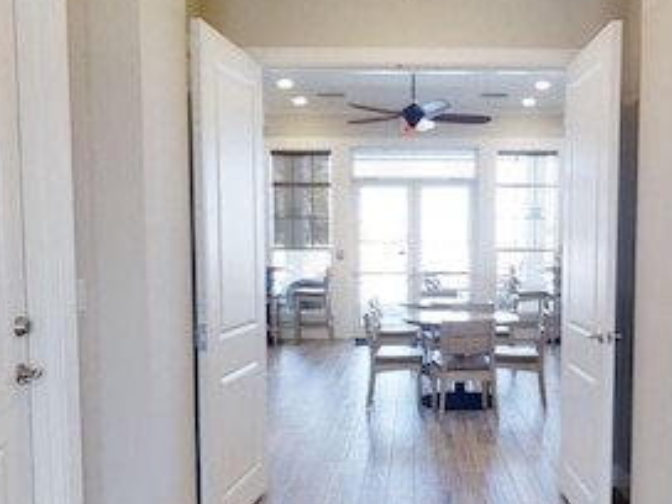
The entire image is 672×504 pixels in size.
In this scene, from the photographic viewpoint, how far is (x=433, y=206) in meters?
9.47

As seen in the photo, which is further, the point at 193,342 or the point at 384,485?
the point at 384,485

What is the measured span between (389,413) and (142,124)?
142 inches

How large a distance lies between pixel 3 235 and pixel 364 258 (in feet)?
24.5

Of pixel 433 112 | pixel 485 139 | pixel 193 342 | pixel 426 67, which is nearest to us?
pixel 193 342

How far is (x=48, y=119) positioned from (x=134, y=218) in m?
0.44

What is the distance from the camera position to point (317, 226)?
31.6ft

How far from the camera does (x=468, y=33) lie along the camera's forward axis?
377 centimetres

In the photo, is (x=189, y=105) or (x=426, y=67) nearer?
(x=189, y=105)

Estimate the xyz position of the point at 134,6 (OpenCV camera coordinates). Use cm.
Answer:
(-68, -84, 266)

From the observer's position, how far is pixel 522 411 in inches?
217

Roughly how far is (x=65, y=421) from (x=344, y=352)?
6350 mm

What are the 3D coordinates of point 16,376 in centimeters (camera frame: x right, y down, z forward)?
(-96, 39, 230)

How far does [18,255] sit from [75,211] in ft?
0.88

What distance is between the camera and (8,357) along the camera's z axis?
2274 mm

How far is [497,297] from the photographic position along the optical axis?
361 inches

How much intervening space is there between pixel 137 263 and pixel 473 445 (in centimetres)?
284

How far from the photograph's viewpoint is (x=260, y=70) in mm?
3812

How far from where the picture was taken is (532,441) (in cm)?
469

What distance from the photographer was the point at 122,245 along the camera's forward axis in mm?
2668

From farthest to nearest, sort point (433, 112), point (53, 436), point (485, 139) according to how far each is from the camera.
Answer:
1. point (485, 139)
2. point (433, 112)
3. point (53, 436)

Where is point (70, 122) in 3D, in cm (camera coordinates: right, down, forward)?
(-85, -41, 250)

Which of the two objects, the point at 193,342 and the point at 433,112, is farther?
the point at 433,112
